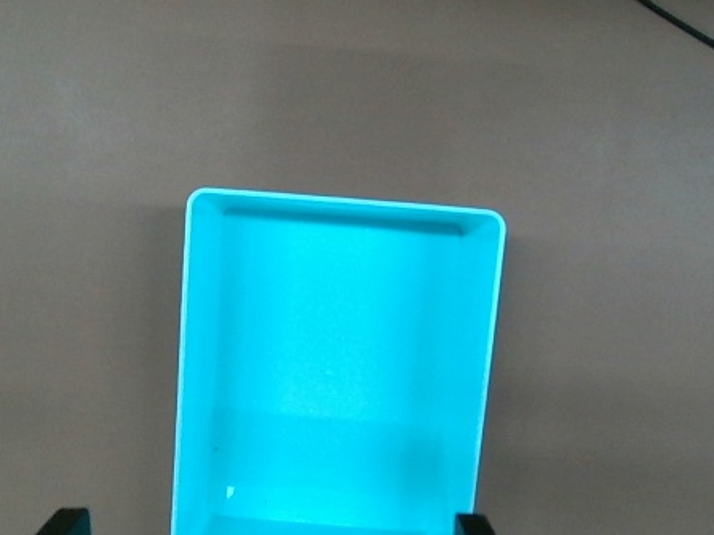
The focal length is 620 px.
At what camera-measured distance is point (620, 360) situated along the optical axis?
590mm

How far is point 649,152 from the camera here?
579 millimetres

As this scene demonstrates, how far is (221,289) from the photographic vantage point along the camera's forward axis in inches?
22.36

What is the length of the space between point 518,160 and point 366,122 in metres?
0.142

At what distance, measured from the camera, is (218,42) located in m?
0.558

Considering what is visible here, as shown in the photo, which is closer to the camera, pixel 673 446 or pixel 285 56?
pixel 285 56

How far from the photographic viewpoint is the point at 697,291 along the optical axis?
1.931 ft

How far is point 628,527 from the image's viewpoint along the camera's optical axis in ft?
1.970

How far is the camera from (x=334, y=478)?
1.923 feet

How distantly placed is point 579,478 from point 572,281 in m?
0.190

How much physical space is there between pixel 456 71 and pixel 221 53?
0.211m

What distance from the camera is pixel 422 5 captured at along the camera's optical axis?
1.847 feet

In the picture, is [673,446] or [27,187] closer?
[27,187]

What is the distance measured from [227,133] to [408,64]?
17.3cm

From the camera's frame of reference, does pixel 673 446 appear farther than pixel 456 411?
Yes

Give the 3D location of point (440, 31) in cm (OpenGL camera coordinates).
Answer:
(7.3, 21.0, -56.5)

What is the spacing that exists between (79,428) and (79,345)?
0.082 metres

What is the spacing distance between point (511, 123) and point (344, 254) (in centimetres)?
19.1

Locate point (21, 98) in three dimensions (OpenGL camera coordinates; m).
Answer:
(-0.308, 0.156, -0.554)

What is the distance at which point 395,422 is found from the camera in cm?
58.5

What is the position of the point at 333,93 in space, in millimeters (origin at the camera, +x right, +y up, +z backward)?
(-22, 156, -565)
